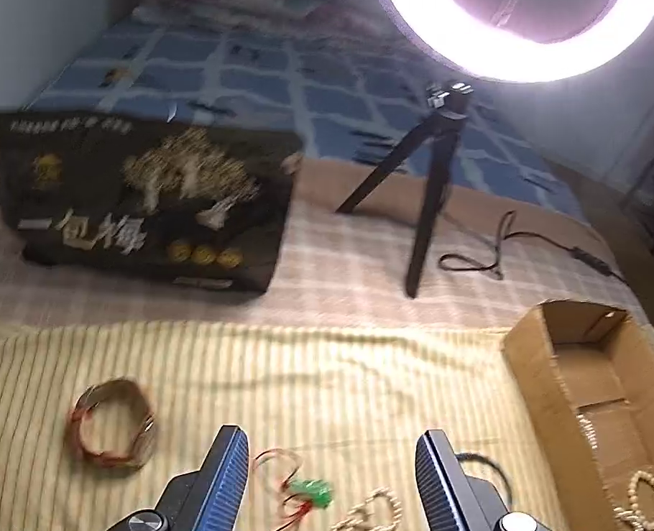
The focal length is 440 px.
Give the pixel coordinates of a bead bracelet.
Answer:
[645, 499]

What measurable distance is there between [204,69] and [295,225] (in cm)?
46.8

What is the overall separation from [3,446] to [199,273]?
0.659 ft

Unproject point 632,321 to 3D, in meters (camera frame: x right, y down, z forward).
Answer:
(0.341, 0.051, 0.408)

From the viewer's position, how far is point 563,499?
29.1 centimetres

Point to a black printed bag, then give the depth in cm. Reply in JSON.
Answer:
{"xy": [149, 211], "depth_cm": 31.0}

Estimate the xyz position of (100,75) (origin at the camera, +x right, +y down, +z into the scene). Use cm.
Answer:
(-39.4, -34.8, 66.0)

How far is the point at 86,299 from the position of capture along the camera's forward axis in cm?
31.9

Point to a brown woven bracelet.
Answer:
[113, 432]

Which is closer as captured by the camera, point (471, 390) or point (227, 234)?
point (227, 234)

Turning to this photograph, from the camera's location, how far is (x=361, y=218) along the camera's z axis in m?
0.494

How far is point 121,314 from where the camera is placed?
1.047 feet

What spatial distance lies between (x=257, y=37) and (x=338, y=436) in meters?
0.951

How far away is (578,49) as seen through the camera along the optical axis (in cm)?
30.6

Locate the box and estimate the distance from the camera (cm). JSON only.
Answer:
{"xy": [551, 369], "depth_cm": 31.8}

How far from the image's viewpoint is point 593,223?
5.131 feet

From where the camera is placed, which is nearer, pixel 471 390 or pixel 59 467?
pixel 59 467

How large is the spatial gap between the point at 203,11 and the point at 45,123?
819 mm

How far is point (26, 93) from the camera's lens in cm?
57.1

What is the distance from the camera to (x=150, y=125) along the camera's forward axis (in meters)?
0.268

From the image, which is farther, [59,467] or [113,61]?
[113,61]
